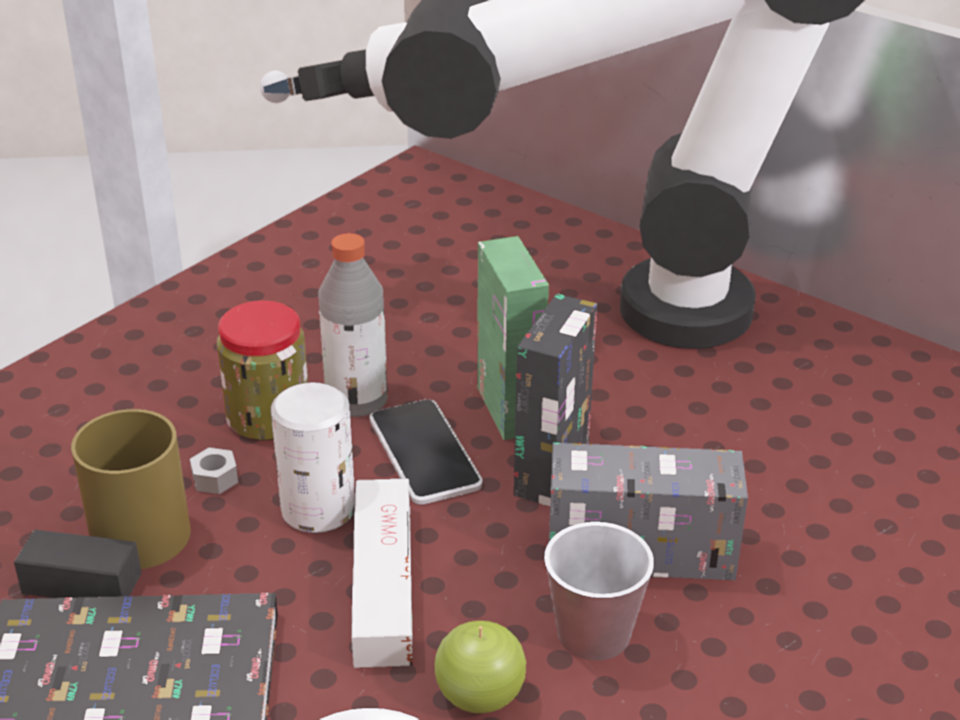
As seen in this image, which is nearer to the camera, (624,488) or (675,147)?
(624,488)

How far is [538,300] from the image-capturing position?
1.296 m

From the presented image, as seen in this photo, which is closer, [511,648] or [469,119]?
[511,648]

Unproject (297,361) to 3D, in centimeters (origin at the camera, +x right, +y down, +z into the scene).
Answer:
(-17.1, 0.1, 134.2)

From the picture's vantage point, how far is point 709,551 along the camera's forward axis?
3.957 feet

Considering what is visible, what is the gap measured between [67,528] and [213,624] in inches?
8.25

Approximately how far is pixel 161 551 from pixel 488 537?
28.3 centimetres

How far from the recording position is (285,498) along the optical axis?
1.257 meters

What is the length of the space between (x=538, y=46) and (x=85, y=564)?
0.616 metres

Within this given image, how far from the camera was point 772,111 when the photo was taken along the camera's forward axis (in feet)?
4.508

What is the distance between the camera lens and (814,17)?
1289 mm

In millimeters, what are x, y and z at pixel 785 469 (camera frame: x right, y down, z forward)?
(286, 103, 1345)

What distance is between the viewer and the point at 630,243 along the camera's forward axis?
1681 mm

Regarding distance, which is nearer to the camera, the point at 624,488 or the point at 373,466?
the point at 624,488

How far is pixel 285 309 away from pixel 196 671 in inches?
15.12

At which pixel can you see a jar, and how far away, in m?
[259,363], 1.318 m

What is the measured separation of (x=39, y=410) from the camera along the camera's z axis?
1414mm

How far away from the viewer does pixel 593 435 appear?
1386 mm
